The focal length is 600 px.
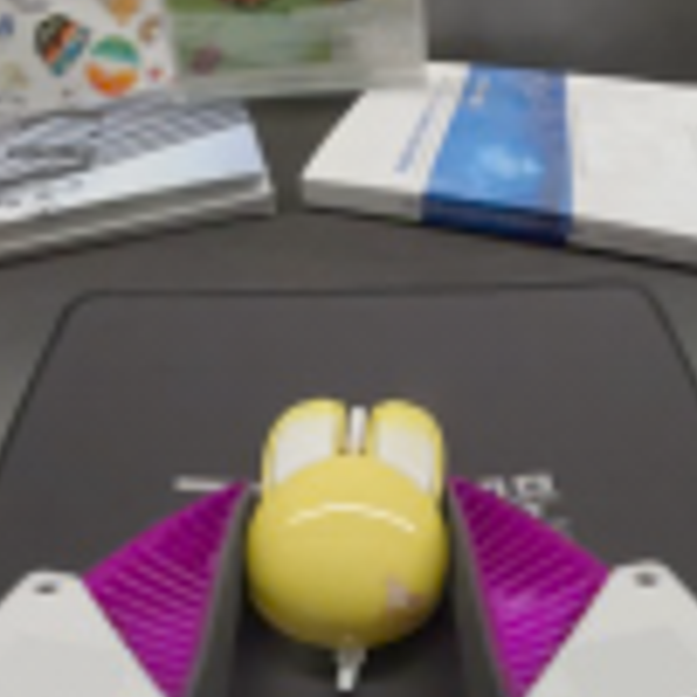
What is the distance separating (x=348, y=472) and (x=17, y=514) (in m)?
0.138

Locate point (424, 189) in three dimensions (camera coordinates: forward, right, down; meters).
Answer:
(0.330, 0.043, -0.088)

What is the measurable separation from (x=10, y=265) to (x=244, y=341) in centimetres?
17.2

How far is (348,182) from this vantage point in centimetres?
33.9

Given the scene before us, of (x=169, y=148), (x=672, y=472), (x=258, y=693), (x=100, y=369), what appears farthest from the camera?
(x=169, y=148)

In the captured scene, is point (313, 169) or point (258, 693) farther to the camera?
point (313, 169)

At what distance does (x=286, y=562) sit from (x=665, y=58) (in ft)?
1.891

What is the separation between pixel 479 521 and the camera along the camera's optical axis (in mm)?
148

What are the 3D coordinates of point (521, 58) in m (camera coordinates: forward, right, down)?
(0.500, 0.164, -0.264)

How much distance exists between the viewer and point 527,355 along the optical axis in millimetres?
260

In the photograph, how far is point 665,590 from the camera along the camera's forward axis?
0.092 m

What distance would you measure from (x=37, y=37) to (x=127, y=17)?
91 millimetres

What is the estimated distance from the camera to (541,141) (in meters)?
0.367

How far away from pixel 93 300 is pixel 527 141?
284 mm

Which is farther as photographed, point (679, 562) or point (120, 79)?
point (120, 79)

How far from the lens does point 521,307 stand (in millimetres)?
284

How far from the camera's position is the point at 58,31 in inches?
17.83

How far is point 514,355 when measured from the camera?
0.260 meters

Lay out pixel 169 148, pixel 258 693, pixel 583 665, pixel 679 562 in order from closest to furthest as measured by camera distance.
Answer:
pixel 583 665 < pixel 258 693 < pixel 679 562 < pixel 169 148

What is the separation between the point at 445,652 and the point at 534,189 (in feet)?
0.832

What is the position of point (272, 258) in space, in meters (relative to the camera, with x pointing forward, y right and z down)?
(0.322, -0.041, -0.048)

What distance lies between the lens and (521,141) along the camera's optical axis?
368 millimetres

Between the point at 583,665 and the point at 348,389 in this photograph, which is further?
the point at 348,389
